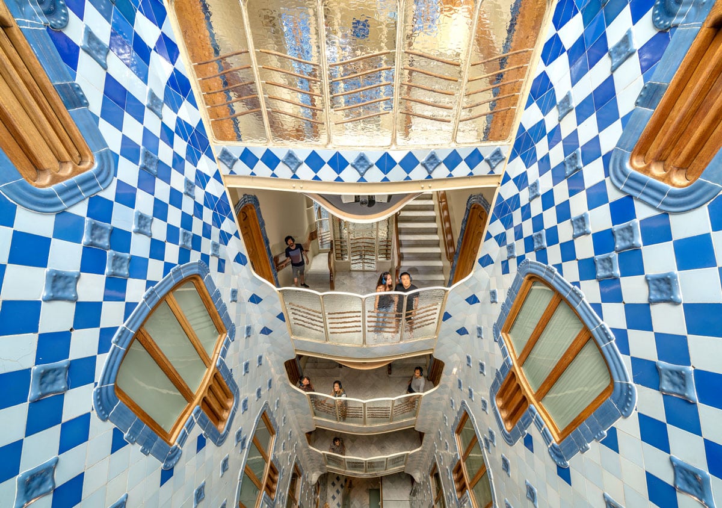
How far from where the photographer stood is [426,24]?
2.62 metres

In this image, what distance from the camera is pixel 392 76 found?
2.90m

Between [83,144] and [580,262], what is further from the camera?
[580,262]

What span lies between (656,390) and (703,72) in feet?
6.14

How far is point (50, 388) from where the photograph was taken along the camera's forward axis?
6.27 feet

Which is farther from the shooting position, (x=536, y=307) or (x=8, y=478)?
(x=536, y=307)

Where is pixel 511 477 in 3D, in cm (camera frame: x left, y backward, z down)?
(-183, -376, 271)

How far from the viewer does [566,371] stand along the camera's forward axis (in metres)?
2.83

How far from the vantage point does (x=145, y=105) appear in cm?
255

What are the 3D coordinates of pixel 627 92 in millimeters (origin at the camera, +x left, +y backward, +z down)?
(-1754, -2039, -1060)

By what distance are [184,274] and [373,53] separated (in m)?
2.72

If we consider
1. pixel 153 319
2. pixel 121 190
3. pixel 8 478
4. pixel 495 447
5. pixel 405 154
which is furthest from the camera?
pixel 495 447

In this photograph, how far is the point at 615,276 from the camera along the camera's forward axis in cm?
219

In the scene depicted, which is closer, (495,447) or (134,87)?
(134,87)

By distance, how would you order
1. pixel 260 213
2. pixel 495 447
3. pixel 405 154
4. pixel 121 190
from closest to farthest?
pixel 121 190, pixel 405 154, pixel 495 447, pixel 260 213

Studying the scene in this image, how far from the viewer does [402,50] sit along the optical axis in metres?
2.74

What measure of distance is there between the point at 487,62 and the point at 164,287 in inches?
141

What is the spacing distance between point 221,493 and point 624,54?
231 inches

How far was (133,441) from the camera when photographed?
253 centimetres

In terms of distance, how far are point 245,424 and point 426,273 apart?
13.8 feet

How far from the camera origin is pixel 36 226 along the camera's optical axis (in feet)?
5.85

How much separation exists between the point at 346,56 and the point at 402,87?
0.59 metres

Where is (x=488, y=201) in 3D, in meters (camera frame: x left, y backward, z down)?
(-1.80, -4.38, -0.74)
